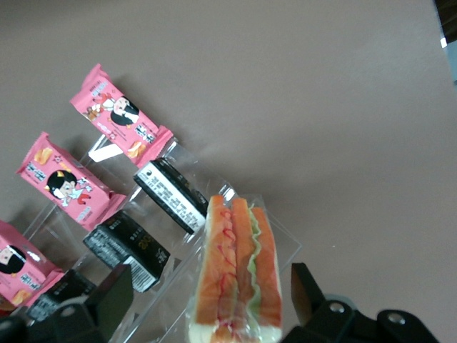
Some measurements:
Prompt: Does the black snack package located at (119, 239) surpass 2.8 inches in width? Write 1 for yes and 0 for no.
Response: 0

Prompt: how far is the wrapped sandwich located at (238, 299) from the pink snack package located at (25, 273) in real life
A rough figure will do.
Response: 12 inches

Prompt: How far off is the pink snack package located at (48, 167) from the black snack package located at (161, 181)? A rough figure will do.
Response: 6 inches

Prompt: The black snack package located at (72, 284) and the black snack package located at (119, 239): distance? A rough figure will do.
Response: 3 inches

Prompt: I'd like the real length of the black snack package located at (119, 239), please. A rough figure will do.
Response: 3 inches

